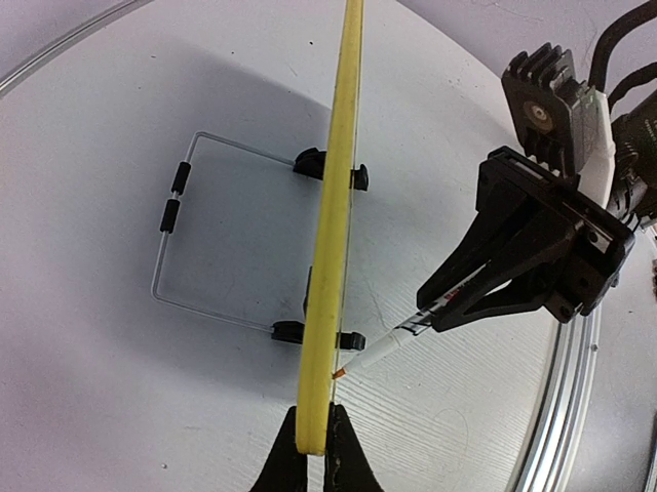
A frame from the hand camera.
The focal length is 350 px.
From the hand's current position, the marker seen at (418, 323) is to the right.
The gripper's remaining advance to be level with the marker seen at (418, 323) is 6.7 cm.
